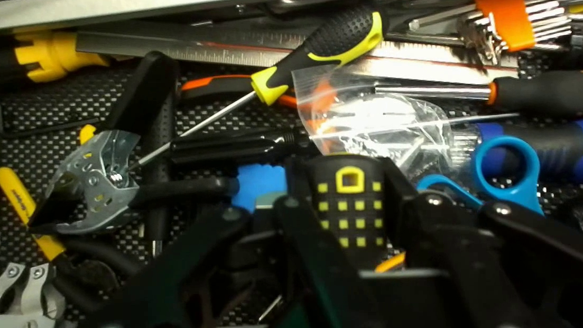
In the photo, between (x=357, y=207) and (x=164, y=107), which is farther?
(x=164, y=107)

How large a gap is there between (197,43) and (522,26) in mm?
231

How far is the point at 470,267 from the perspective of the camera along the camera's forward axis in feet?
0.283

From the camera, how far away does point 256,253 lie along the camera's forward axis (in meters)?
0.111

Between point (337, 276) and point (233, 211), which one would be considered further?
point (233, 211)

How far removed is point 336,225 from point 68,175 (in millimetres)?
202

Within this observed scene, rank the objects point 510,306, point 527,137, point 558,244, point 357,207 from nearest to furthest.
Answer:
point 510,306 < point 558,244 < point 357,207 < point 527,137

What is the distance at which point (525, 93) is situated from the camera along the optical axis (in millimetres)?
267

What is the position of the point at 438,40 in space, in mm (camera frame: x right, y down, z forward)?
(106, -89, 284)

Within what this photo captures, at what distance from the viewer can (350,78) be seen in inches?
11.12

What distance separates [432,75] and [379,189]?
0.168 meters

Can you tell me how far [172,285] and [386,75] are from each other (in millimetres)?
238

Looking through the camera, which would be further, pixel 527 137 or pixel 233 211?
pixel 527 137

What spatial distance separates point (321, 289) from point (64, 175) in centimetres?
24.0

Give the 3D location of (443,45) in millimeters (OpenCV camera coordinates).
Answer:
(111, -86, 286)

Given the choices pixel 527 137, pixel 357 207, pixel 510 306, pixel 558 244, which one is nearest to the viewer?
pixel 510 306

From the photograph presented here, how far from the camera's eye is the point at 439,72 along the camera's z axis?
283 mm

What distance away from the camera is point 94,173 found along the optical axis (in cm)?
25.7

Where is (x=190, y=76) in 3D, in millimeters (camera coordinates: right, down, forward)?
(-81, -70, 313)

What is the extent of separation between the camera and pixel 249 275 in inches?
4.38

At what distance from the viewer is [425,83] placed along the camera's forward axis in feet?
0.939

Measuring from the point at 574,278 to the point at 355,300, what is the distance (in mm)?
64

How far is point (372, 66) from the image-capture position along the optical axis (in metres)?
0.285
